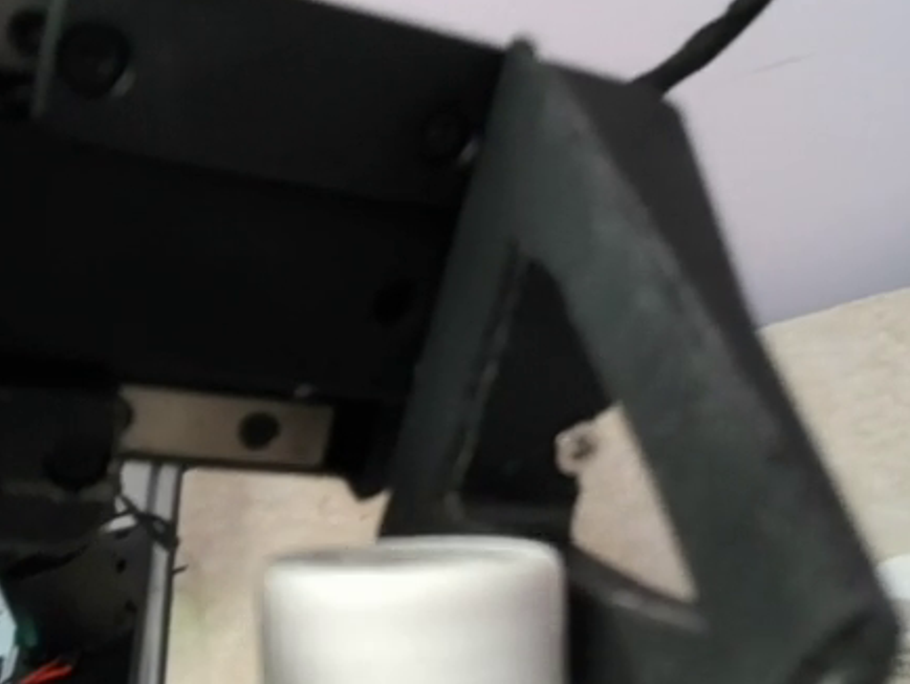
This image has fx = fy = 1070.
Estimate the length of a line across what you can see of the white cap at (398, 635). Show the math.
Physical size: about 2.4 cm
Endpoints: (263, 635), (562, 635)
Size in pixels = 562 - 263 = 299 px
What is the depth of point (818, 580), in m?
0.064
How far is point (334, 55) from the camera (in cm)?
11.1
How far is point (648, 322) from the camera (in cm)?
8.6
